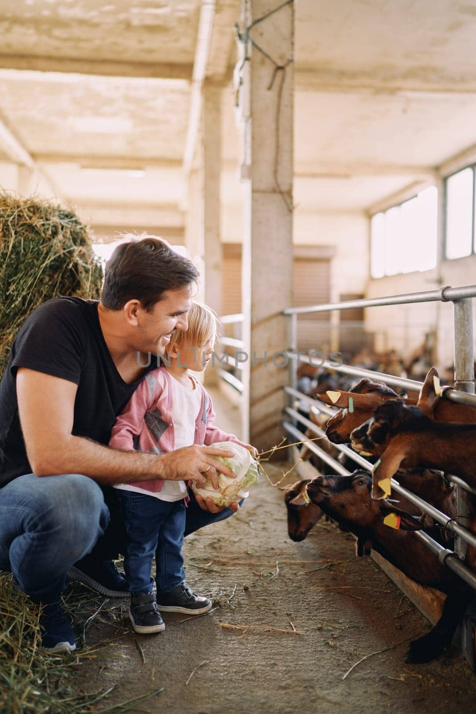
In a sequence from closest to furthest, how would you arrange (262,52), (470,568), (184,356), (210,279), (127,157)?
(470,568) < (184,356) < (262,52) < (210,279) < (127,157)

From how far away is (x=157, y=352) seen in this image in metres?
2.08

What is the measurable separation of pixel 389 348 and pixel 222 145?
26.7 feet

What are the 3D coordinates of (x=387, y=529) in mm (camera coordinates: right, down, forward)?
(562, 645, 2193)

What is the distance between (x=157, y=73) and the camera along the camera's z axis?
8.73 metres

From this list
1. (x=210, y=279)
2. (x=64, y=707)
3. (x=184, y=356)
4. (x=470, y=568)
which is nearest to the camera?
(x=64, y=707)

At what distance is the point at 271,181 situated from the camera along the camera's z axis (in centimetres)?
468

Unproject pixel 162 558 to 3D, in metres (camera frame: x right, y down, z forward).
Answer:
(-0.28, 0.74, 2.16)

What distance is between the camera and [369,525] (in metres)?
2.22

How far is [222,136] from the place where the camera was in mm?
10273

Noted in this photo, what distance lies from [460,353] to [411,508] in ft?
2.96

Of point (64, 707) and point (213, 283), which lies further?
point (213, 283)

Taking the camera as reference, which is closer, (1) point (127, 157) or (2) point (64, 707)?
(2) point (64, 707)

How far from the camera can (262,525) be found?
3.18 metres

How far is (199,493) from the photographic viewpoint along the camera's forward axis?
6.68 feet

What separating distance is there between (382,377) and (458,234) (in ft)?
38.2

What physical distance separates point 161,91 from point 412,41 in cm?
404

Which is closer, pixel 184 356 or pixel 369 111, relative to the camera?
pixel 184 356

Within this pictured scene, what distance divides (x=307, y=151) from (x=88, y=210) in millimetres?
6877

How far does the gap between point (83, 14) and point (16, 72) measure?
6.39 feet

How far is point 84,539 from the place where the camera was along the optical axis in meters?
1.79

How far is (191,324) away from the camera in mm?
2197

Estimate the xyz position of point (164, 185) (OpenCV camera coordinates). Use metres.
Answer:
(-1.99, -4.65, 15.90)
